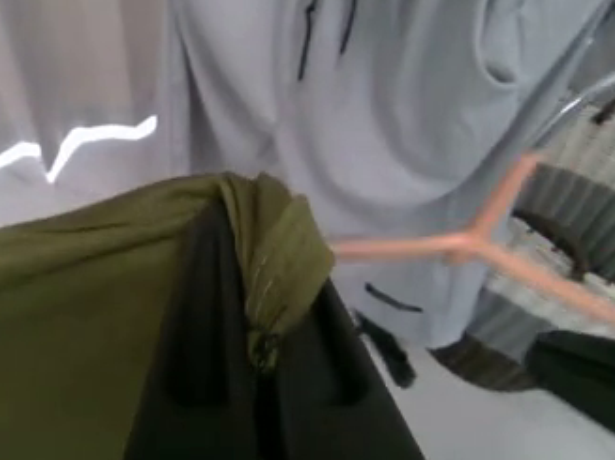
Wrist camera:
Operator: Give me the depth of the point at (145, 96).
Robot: approximately 56.3 inches
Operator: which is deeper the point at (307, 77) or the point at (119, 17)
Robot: the point at (119, 17)
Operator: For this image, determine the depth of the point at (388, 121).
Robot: approximately 28.4 inches
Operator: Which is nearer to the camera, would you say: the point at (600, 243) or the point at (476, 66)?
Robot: the point at (476, 66)
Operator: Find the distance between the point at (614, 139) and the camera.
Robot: approximately 44.0 inches
